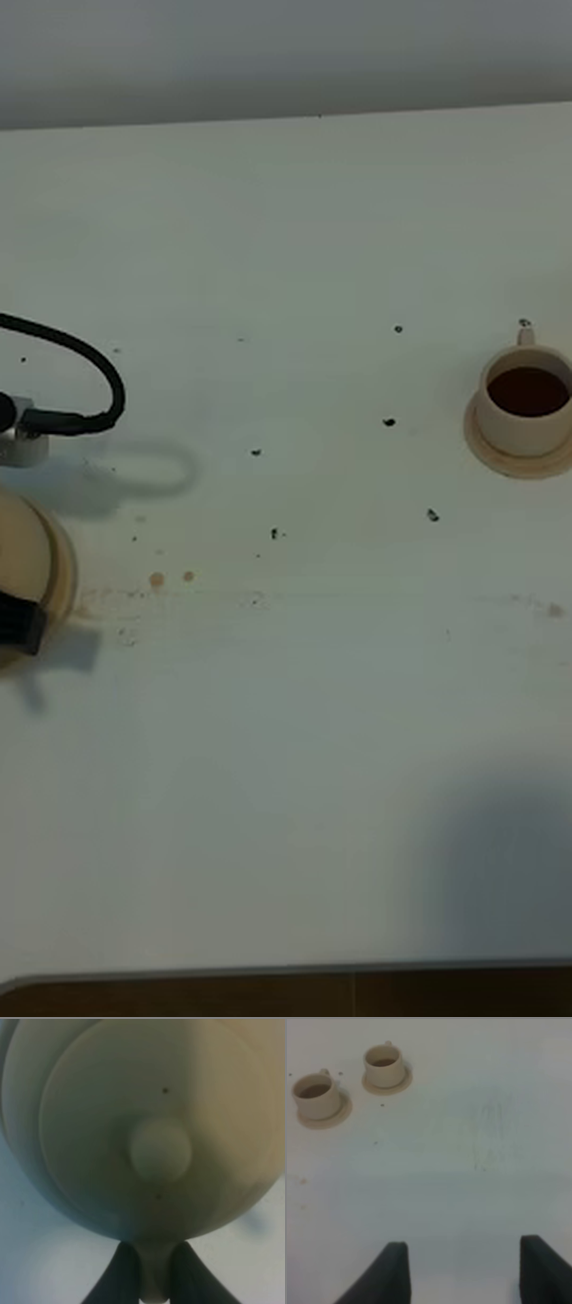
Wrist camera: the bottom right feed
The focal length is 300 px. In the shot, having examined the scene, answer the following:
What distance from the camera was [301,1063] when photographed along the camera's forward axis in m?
0.552

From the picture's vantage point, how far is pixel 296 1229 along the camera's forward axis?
37.4 centimetres

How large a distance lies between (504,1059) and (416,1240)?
35.0 centimetres

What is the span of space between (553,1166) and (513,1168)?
52 mm

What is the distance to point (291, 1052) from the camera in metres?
0.572

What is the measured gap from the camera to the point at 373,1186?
0.400 meters

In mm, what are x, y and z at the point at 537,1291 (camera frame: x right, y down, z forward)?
(34, 41, 96)

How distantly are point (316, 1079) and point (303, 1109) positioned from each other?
5.1cm

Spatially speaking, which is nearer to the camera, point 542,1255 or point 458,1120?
point 542,1255

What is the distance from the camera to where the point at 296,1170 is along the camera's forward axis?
0.423 m

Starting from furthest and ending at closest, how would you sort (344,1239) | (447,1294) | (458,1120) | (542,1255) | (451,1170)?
1. (458,1120)
2. (451,1170)
3. (344,1239)
4. (447,1294)
5. (542,1255)

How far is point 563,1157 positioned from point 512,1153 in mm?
68

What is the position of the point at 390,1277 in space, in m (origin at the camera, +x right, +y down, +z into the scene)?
(-0.011, 0.034, 0.093)

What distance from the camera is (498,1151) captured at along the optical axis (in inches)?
16.30

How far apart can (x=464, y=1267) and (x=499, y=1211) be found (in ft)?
0.256

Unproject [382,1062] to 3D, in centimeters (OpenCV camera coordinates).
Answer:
(-7.7, -16.2, 50.1)

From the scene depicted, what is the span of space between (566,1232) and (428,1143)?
8.26 inches

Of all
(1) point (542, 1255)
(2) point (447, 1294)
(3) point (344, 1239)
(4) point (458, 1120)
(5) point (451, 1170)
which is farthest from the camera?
(4) point (458, 1120)

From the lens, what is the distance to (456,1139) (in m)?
0.431

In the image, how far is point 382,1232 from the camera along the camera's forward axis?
363 millimetres

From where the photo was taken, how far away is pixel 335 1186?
40.4 cm

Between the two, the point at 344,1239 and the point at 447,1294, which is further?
the point at 344,1239

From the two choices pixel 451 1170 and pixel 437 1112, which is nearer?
pixel 451 1170
